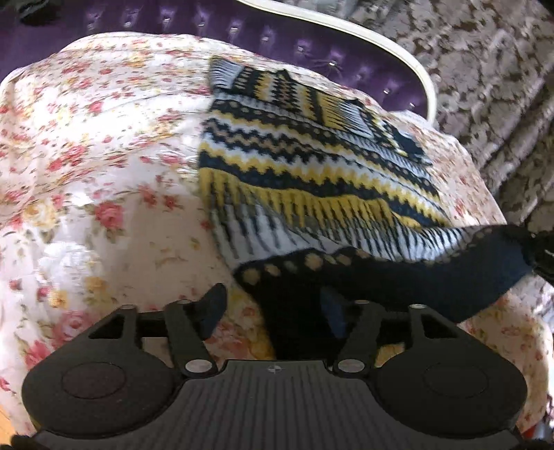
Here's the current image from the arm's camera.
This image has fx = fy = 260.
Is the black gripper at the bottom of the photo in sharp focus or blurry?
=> Blurry
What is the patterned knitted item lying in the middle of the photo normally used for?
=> Wearing to keep warm
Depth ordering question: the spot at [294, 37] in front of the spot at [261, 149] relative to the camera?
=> Nope
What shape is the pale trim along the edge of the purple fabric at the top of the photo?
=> It is scalloped, forming a row of small rounded bumps along a curve.
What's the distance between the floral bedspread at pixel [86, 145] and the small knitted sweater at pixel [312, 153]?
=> Roughly 9.6 inches
